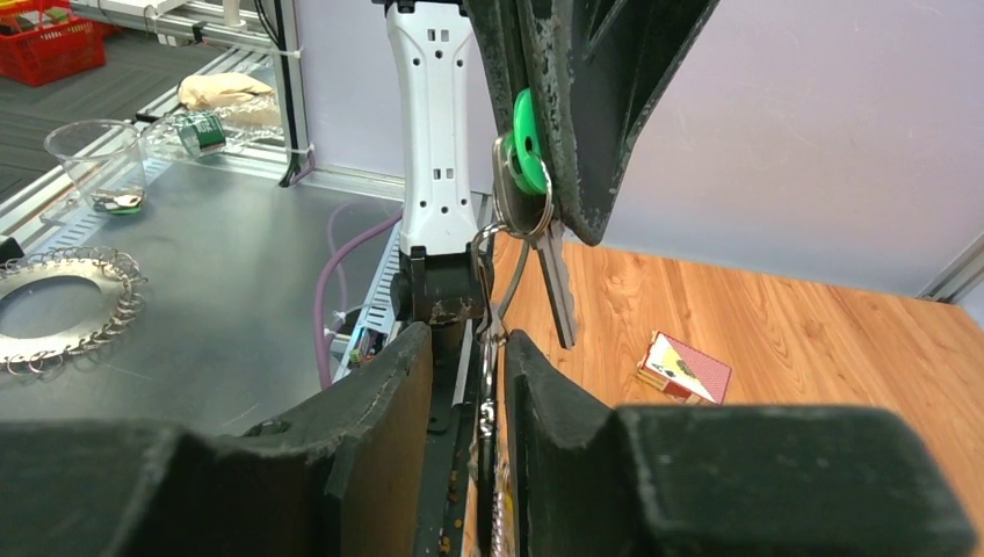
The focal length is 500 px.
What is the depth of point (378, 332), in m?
0.546
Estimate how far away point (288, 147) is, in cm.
72.1
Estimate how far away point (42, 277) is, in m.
0.521
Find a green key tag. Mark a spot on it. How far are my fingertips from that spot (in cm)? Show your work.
Where the fingertips would meet: pixel (467, 336), depth ~ 14.9 cm
Green key tag: pixel (530, 182), depth ~ 10.3 cm
Forward = object depth - fingertip depth = 10.3 - 14.9 = -4.6 cm
Right of the fingertips ~ 1.5 cm
Down from the fingertips ~ -3.7 cm
Distance = sqrt(forward**2 + right**2 + down**2) = sqrt((-4.6)**2 + 1.5**2 + (-3.7)**2) = 6.1 cm
